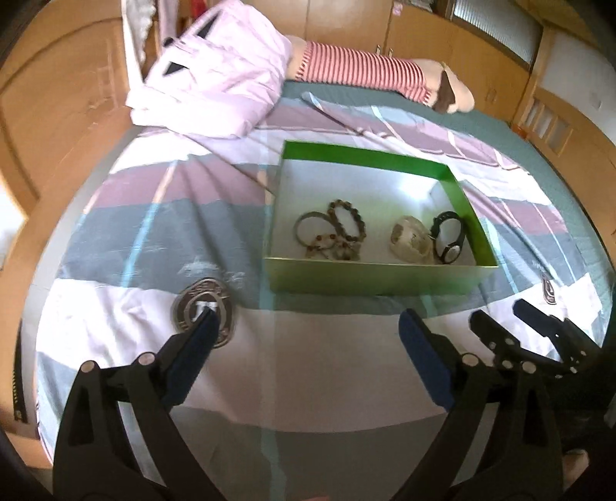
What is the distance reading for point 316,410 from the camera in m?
0.190

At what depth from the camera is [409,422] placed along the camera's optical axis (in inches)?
7.11

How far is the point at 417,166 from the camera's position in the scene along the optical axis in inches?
13.72

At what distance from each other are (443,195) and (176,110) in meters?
0.532

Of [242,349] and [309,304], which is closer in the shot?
[242,349]

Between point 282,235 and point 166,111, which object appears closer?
point 282,235

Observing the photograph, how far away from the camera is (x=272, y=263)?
0.688 ft

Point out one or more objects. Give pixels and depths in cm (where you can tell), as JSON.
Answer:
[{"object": "dark bead bracelet", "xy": [346, 219]}, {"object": "striped bedspread", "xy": [127, 215], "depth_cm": 31.2}, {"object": "black watch", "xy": [448, 239]}, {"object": "round printed badge", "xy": [193, 300], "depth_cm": 24.6}, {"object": "metal bangle", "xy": [308, 227]}, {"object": "pale watch", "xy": [410, 239], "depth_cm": 28.1}]

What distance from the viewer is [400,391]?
0.203 metres

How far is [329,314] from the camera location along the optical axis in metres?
0.253

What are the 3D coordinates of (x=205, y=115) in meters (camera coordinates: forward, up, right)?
(0.391, 0.260, -0.206)

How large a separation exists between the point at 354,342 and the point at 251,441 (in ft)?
0.494

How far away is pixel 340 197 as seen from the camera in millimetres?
360

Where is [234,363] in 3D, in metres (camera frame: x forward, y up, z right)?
(0.211, -0.119, -0.075)

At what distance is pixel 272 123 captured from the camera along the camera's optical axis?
0.509 m

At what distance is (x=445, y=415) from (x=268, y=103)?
0.681 meters

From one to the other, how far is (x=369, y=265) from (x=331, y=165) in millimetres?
203

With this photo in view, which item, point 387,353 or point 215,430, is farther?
point 387,353
